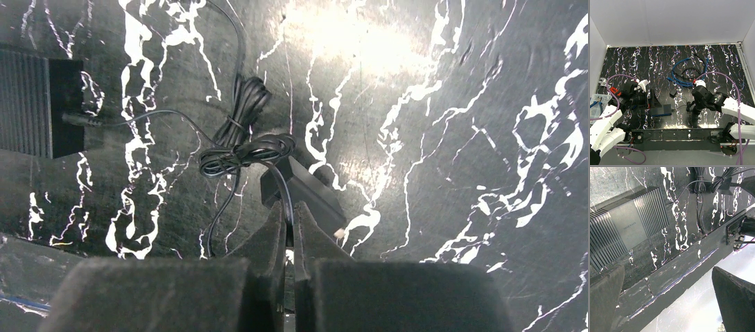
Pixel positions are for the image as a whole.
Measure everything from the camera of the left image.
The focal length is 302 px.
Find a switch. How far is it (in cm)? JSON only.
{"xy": [28, 104], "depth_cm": 18.9}
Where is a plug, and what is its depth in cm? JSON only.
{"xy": [77, 119], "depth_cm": 20.2}
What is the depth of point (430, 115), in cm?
20.7
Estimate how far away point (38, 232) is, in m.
0.247
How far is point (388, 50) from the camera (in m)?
0.196
